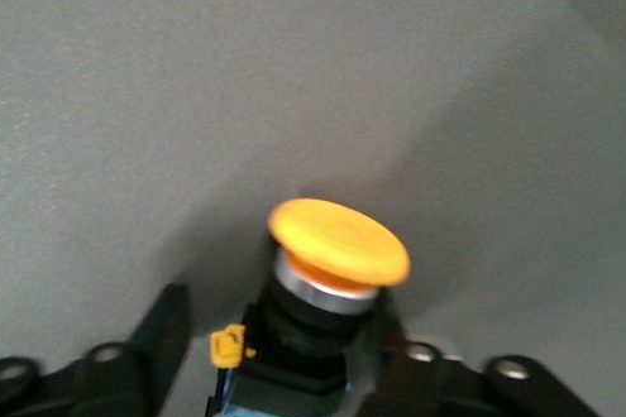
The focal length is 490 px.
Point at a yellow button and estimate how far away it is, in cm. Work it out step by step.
Location: (338, 240)
Edges: (271, 215), (409, 267)
Span in the image = √((409 - 271)² + (267 - 215)²) = 147 px
Real span ≈ 4.1 cm
Depth = focal length × real span / span in the image = 490 × 4.1 / 147 = 13.7 cm
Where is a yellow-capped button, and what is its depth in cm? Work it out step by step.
Location: (225, 341)
Edges: (227, 327), (227, 368)
Span in the image = 368 - 327 = 41 px
Real span ≈ 1.0 cm
Depth = focal length × real span / span in the image = 490 × 1.0 / 41 = 12.0 cm
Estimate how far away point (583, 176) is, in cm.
15.8
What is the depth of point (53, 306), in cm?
15.2
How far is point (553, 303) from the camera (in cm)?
16.5
